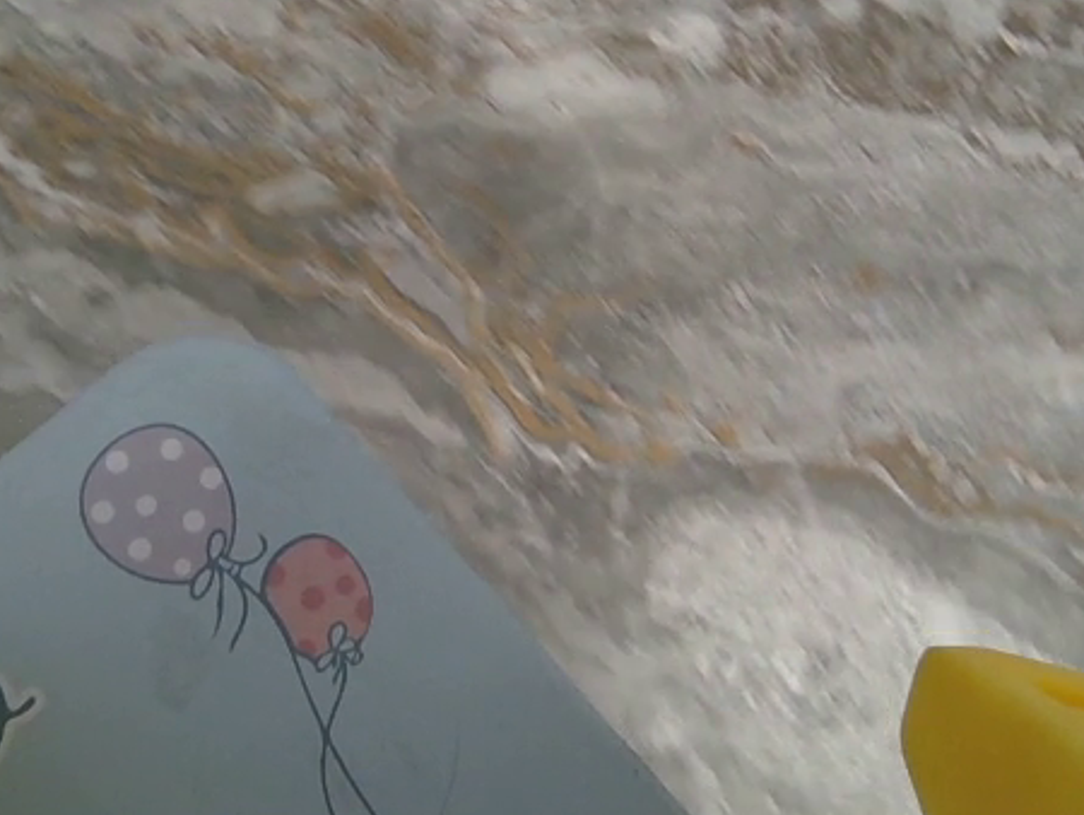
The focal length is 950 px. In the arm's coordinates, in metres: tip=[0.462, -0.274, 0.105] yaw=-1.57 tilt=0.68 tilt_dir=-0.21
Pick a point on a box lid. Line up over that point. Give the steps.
Box lid: at (239, 729)
Spot straight below the gripper: (427, 697)
Gap right in the picture ≈ -0.018 m
Gap up in the picture ≈ -0.002 m
Picture right, in the arm's axes = (cos(yaw), sin(yaw)) = (cos(-1.57), sin(-1.57)) = (0.001, -1.000)
Picture up, in the arm's axes = (-sin(yaw), cos(yaw)) = (1.000, 0.001)
Move = gap right × picture right + gap up × picture up = -0.018 × (0.001, -1.000) + (-0.002) × (1.000, 0.001) = (-0.002, 0.018) m
Target = tip + move = (0.462, -0.274) + (-0.002, 0.018) = (0.460, -0.256) m
Distance to move = √((-0.002)² + 0.018²) = 0.018 m
Lined up to begin with (within 0.02 m)? 0.018 < 0.02, so yes
